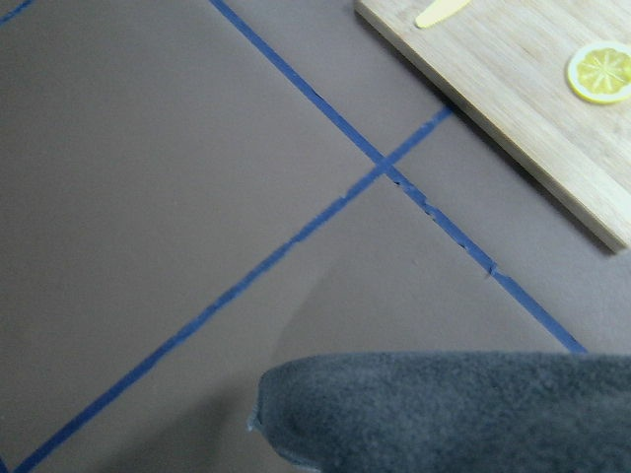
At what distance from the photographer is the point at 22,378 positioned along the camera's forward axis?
1.228ft

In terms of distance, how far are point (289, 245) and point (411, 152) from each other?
0.135 m

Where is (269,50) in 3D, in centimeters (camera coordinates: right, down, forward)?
(-4.6, -17.9, 44.2)

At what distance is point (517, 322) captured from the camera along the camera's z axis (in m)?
0.354

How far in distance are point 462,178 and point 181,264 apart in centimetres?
25.1

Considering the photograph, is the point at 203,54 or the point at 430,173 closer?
the point at 430,173

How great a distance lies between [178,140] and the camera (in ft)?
1.391

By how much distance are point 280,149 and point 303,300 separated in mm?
138

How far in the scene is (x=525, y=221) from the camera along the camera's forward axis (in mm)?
375

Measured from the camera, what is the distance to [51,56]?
1.527 ft

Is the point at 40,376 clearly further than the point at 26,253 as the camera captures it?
No

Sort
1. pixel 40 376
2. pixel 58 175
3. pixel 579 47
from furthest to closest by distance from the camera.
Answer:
pixel 58 175
pixel 579 47
pixel 40 376

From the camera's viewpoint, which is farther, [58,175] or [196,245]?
[58,175]

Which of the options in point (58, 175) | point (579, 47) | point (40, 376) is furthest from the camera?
point (58, 175)

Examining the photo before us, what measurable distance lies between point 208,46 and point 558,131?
332 mm

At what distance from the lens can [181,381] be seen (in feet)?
1.192

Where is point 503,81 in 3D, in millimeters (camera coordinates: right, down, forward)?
(162, -134, 395)

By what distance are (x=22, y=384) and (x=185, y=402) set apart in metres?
0.140

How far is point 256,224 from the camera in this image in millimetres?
395

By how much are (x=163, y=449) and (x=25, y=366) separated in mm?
139

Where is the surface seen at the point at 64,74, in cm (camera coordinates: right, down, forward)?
(-25.4, -16.2, 45.7)

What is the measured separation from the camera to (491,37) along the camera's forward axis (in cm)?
40.9

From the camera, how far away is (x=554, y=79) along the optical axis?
0.392 metres
